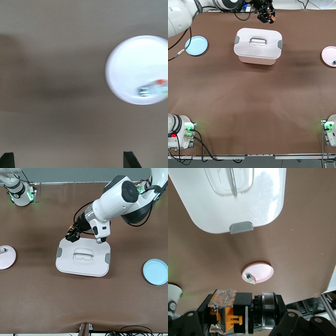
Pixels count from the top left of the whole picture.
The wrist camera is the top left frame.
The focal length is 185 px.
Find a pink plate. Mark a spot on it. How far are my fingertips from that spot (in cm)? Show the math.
Where the fingertips would meet: pixel (69, 155), depth: about 16.4 cm
Pink plate: pixel (137, 63), depth: about 49.0 cm
Forward = object depth - fingertip depth = 49.0 - 16.4 = 32.6 cm
Right of the fingertips: about 16.1 cm
Down from the fingertips: about -12.5 cm
Distance = sqrt(forward^2 + right^2 + down^2) = sqrt(32.6^2 + 16.1^2 + (-12.5)^2) = 38.4 cm
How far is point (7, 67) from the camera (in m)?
0.57
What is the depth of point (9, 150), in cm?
67.6
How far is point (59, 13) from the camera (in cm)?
49.5
